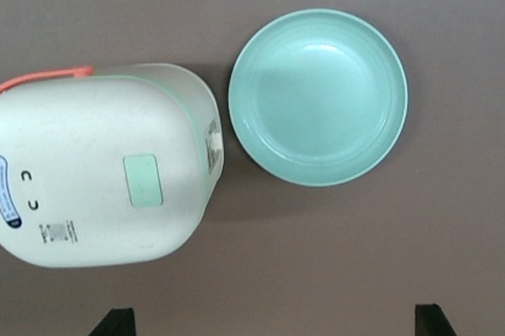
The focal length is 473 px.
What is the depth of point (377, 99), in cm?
54.3
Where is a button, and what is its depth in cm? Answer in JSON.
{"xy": [143, 180], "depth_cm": 37.9}
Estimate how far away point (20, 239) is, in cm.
39.1
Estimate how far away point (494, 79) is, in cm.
54.5
